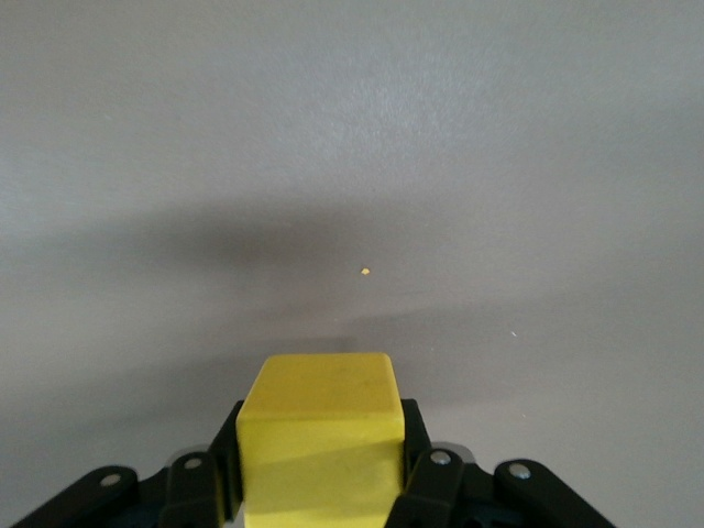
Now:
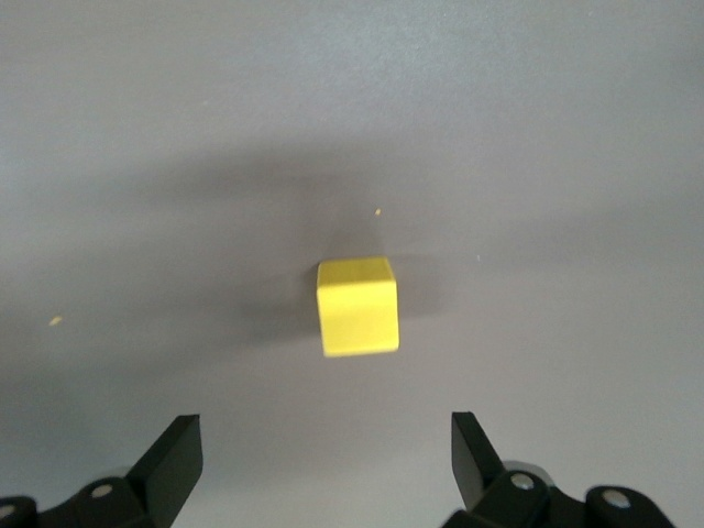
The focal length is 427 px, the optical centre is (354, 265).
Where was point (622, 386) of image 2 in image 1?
out of view
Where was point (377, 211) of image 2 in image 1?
[365, 271]
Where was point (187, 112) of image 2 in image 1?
[85, 134]
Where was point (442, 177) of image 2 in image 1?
[456, 218]
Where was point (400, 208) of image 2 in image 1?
[398, 263]
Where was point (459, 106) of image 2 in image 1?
[475, 117]
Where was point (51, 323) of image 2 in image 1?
out of view
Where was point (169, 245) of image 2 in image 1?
[65, 326]
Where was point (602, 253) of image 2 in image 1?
[686, 318]
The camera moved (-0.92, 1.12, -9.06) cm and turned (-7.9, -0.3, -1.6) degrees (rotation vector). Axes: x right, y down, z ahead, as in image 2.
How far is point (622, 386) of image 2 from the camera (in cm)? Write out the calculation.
Match in image 1: out of view, so can't triangulate
Depth ≈ 35.3 cm
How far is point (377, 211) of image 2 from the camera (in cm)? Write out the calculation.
Match in image 1: (365, 271)
Lens distortion: small
Without the rotation = (365, 271) rotated by (7.9, 0.3, 1.6) degrees = (368, 212)
Parallax in x = 368 - 377 = -9 px, too small to triangulate
Depth ≈ 29.2 cm
